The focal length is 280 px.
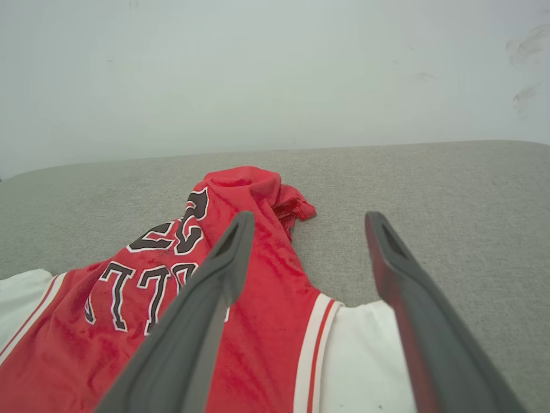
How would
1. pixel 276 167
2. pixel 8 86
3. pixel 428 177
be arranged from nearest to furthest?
pixel 428 177
pixel 276 167
pixel 8 86

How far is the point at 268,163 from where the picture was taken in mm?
455

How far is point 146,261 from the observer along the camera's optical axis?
27.0cm

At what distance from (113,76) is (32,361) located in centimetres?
60.1

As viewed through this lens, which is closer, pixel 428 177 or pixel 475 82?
pixel 428 177

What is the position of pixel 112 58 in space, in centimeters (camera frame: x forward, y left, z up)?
(62.3, 34.7, 31.8)

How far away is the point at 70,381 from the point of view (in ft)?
0.729

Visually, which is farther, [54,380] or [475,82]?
[475,82]

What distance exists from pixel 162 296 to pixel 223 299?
0.635 ft

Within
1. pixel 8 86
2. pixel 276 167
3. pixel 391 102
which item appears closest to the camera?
pixel 276 167

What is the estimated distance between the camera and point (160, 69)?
0.616 meters

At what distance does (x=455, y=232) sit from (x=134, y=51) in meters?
0.681

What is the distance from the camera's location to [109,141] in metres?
0.760

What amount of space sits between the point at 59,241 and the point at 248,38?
46.1 centimetres

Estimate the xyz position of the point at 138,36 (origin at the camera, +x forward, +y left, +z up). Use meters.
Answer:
(0.584, 0.275, 0.345)

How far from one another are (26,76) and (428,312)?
0.943 metres

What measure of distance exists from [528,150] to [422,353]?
0.486 m

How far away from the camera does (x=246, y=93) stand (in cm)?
60.8

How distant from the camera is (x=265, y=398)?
0.190 meters

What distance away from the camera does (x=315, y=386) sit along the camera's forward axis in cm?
18.7

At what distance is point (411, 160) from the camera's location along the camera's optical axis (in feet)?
1.296

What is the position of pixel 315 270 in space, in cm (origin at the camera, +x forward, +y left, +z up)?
(26.5, -3.9, -6.1)

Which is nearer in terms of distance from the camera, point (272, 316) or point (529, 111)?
point (272, 316)
